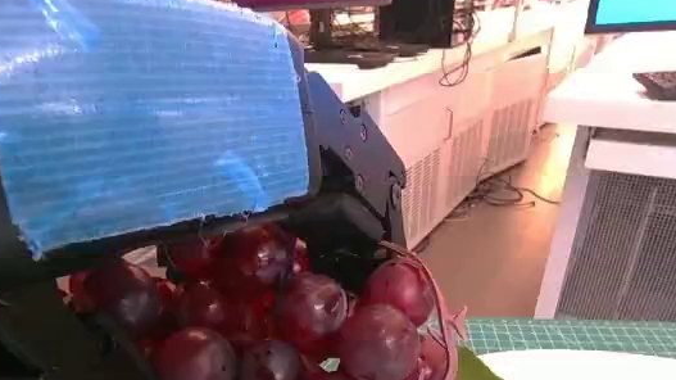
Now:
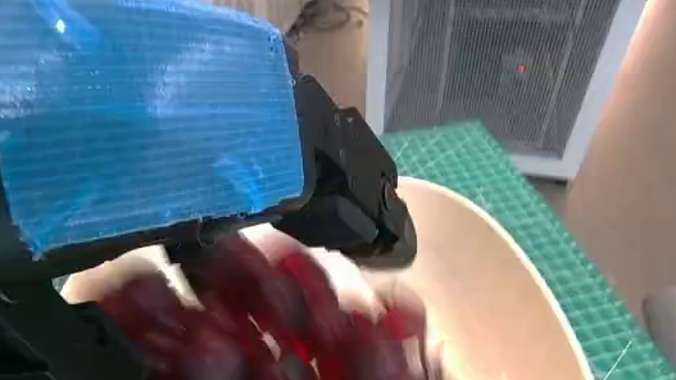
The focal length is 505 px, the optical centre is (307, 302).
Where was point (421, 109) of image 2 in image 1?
[599, 295]
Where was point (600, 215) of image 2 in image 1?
out of view
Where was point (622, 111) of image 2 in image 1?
out of view
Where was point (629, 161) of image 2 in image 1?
out of view
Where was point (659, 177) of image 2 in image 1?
out of view
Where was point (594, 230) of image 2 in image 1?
out of view
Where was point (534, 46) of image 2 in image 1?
out of view
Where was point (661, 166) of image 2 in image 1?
out of view
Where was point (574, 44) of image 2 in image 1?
out of view
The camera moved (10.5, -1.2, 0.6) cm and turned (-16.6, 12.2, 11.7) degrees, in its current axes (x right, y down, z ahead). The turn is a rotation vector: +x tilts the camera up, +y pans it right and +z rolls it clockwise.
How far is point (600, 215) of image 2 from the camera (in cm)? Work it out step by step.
In image 1: out of view, so can't triangulate
Depth ≈ 116.9 cm
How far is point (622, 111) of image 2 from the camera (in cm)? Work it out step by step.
In image 1: out of view, so can't triangulate
Depth ≈ 148.3 cm
